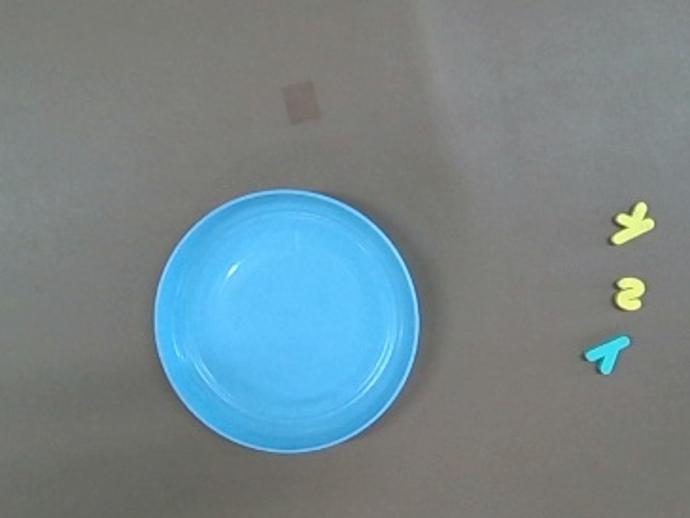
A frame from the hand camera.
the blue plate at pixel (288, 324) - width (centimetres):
20.1
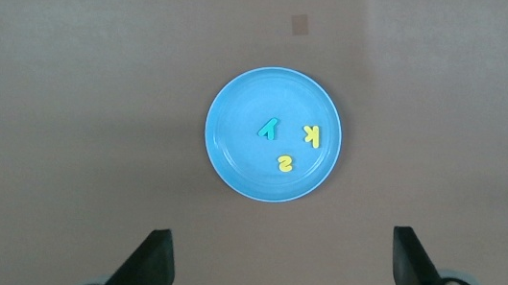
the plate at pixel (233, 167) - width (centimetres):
20.1
